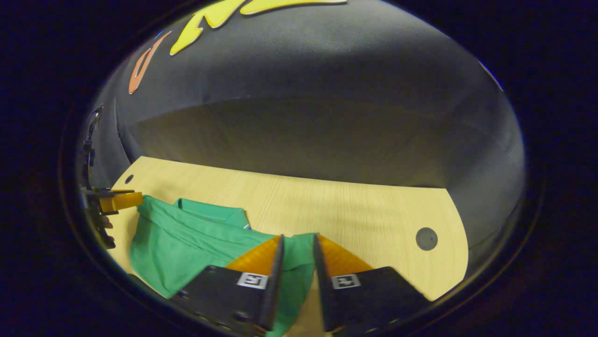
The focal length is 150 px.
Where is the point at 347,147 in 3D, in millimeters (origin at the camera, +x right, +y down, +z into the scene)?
(89, -70, 252)

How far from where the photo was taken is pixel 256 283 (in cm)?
6.3

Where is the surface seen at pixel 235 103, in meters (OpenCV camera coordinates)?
(-0.106, -0.154, 0.217)

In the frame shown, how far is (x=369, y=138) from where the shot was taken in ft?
0.75

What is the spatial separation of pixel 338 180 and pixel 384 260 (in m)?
0.20

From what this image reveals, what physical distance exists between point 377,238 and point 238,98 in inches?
13.42

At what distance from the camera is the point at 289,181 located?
30.2 centimetres

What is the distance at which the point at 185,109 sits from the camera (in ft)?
0.75

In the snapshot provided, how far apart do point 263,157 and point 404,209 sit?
304mm

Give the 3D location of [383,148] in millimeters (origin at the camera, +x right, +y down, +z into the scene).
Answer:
(154, -69, 235)

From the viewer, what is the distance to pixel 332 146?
0.844 ft

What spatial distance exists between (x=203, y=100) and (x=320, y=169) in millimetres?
284

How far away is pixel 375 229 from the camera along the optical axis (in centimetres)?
21.3

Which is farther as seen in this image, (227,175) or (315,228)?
(227,175)

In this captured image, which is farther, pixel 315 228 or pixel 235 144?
pixel 235 144

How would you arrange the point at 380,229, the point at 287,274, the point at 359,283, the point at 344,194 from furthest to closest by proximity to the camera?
the point at 344,194 → the point at 380,229 → the point at 287,274 → the point at 359,283

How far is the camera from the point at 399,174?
27.0 cm

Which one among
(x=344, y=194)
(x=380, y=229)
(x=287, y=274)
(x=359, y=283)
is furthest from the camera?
(x=344, y=194)

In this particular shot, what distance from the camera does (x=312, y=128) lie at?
0.777 ft

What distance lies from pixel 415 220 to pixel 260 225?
0.913ft

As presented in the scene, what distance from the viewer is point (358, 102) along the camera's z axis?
185 millimetres

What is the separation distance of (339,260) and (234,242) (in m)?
0.17
